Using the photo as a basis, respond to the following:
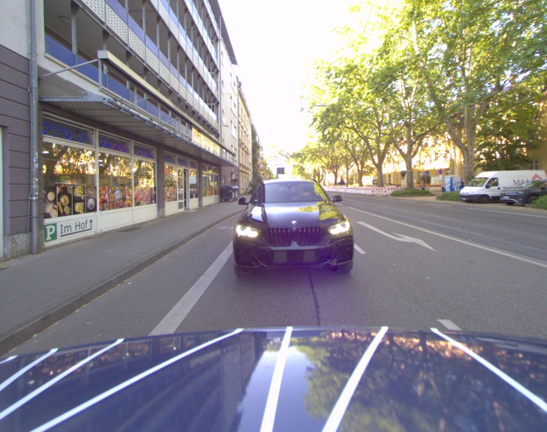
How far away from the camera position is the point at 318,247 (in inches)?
164

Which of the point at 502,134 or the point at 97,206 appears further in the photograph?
the point at 502,134

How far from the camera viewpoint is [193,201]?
1720 centimetres

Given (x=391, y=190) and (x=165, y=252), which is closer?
(x=165, y=252)

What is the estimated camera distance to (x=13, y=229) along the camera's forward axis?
566cm

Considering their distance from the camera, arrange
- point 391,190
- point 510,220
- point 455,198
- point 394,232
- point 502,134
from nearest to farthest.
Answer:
point 394,232 < point 510,220 < point 455,198 < point 502,134 < point 391,190

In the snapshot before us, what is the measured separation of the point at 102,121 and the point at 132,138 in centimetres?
272

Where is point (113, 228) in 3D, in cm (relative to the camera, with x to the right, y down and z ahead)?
(-490, 33, 911)

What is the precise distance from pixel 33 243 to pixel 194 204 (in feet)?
38.2

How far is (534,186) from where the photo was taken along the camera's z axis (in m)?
17.4

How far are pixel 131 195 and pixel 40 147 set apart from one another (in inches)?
154

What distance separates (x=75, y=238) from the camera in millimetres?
7471

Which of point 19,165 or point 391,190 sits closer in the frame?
point 19,165

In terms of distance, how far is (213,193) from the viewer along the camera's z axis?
22.7m

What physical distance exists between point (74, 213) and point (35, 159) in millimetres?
1835

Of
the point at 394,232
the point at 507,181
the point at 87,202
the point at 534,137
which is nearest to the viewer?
the point at 87,202

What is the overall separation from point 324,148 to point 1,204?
208 feet

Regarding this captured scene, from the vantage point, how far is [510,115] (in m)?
27.3

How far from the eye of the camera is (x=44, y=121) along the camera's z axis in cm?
641

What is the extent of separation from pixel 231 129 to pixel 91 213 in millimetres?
24027

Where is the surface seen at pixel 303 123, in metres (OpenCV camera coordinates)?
(8.47, -25.70, 74.87)

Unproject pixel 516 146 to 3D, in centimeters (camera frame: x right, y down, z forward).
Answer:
(2572, -731, 2749)

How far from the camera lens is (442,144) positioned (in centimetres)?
4424
